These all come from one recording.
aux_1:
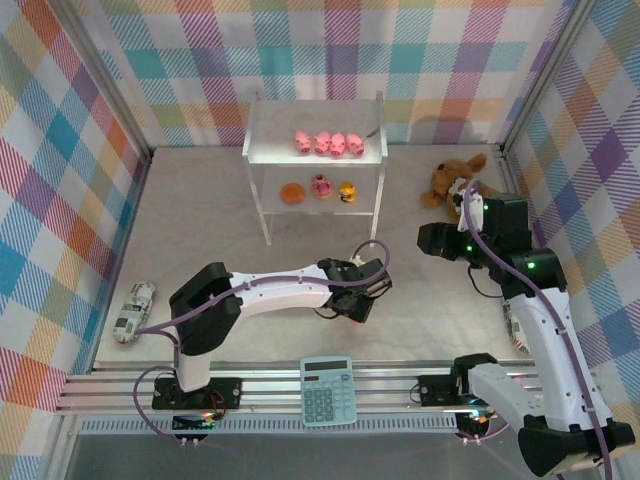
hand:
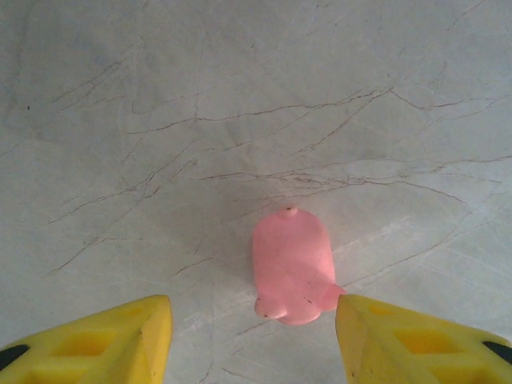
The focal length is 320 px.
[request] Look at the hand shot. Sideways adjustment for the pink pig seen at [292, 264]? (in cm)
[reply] 1.4cm to the right
